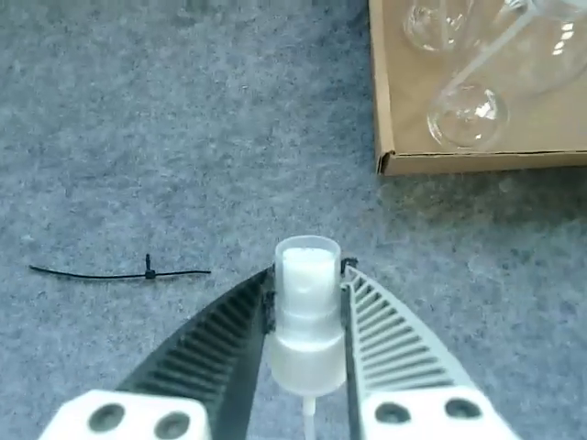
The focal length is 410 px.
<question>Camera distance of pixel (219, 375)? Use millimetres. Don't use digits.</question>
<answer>Ninety millimetres.</answer>
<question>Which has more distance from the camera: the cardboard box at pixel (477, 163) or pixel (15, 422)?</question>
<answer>Pixel (15, 422).</answer>
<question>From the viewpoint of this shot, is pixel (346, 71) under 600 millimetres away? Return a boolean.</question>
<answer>True</answer>
